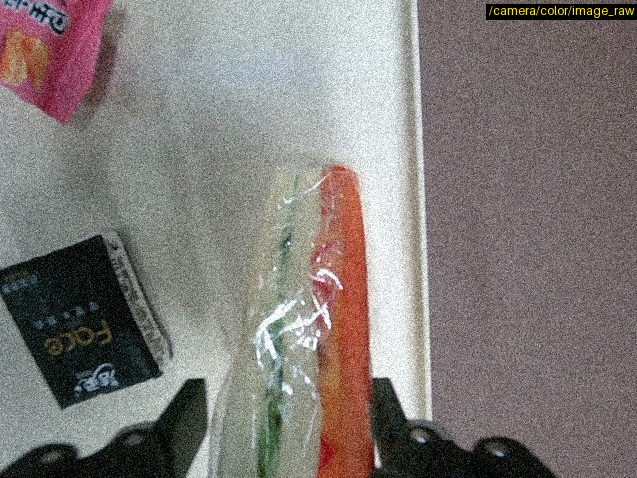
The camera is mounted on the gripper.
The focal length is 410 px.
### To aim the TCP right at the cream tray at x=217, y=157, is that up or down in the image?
Up.

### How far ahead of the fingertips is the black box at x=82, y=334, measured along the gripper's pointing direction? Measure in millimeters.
Roughly 28 millimetres.

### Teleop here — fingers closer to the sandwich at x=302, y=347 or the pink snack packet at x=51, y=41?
The sandwich.

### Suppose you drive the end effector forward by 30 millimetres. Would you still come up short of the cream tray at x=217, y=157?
Yes.

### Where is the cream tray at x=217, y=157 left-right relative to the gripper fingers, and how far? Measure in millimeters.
39 millimetres to the left.

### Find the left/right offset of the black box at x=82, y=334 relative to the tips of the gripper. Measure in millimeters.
97 millimetres to the left.

